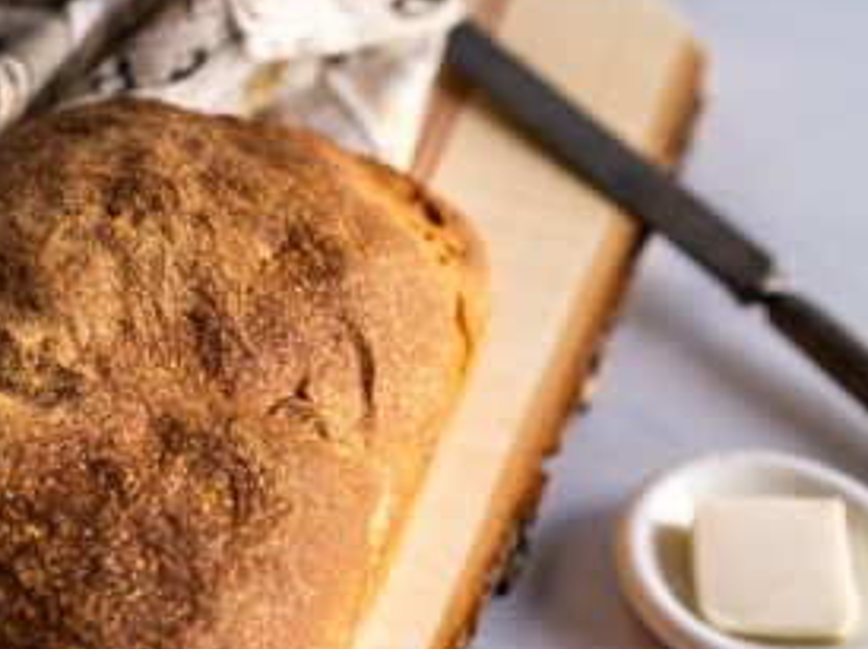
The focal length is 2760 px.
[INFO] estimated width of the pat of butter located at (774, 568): 4 cm
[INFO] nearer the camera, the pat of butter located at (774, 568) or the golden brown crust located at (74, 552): the golden brown crust
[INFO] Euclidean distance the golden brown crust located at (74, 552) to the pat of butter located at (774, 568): 19 cm
